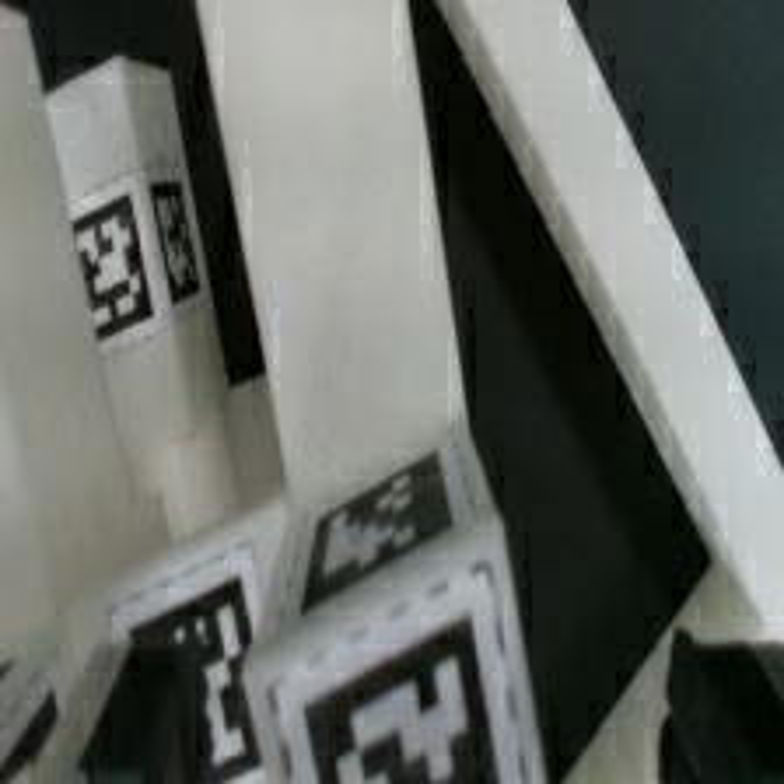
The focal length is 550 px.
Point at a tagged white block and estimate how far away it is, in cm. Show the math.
Location: (414, 673)
Edges: (251, 696), (520, 649)
Apparent size = √((520 - 251)² + (696 - 649)²) = 273 px
Physical size ≈ 3.1 cm
Distance = focal length · physical size / apparent size = 550 · 3.1 / 273 = 6.2 cm
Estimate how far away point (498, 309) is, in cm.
19.0
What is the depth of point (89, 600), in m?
0.096
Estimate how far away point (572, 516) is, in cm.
19.9
